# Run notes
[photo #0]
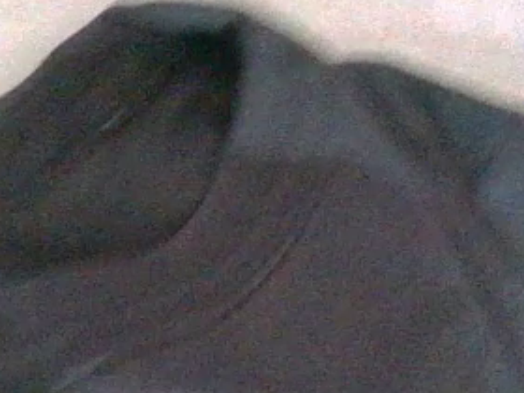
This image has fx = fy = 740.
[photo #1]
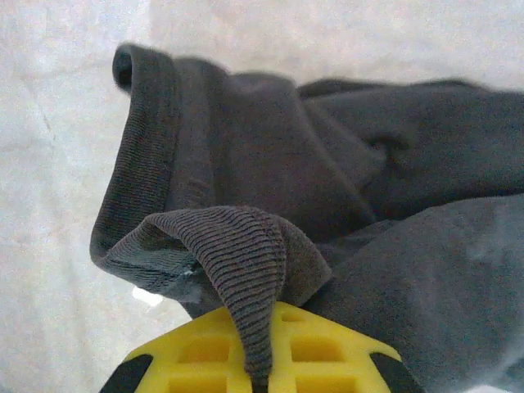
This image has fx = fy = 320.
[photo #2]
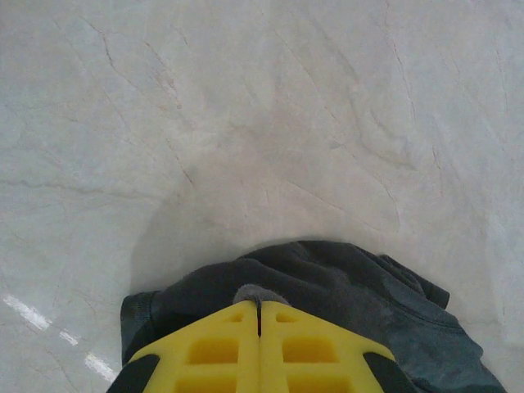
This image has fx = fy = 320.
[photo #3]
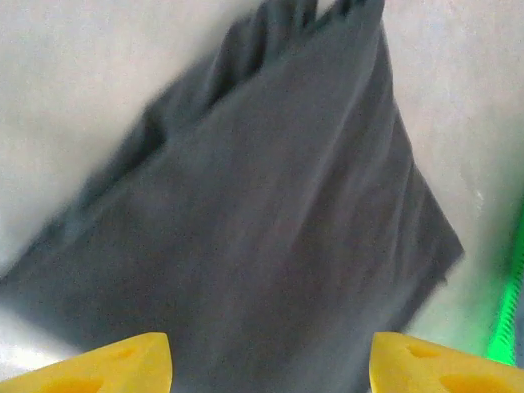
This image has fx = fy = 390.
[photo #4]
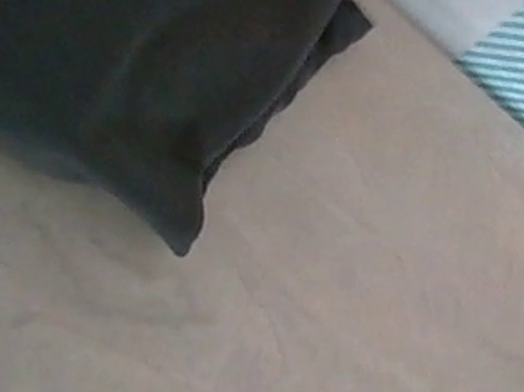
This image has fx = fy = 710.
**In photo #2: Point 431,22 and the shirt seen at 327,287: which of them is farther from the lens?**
point 431,22

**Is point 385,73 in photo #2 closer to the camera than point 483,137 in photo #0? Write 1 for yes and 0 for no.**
0

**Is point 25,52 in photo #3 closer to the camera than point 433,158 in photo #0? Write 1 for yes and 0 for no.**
1

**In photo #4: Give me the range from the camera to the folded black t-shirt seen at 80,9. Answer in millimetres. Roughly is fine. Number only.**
328

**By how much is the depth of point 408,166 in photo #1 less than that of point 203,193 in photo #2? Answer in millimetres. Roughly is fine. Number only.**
49

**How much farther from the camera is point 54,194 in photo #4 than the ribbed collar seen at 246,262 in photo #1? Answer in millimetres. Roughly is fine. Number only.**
278

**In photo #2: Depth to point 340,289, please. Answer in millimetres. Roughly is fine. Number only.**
260

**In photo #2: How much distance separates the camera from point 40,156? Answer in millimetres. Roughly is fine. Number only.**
228

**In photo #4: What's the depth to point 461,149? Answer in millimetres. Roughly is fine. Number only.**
451

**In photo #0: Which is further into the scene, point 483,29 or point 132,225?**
point 483,29

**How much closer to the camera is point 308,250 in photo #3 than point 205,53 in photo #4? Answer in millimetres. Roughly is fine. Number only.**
96

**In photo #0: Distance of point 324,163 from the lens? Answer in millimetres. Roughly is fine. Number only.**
199

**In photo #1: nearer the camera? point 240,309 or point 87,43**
point 240,309

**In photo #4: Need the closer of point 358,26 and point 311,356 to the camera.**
point 311,356

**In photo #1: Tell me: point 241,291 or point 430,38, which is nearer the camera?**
point 241,291

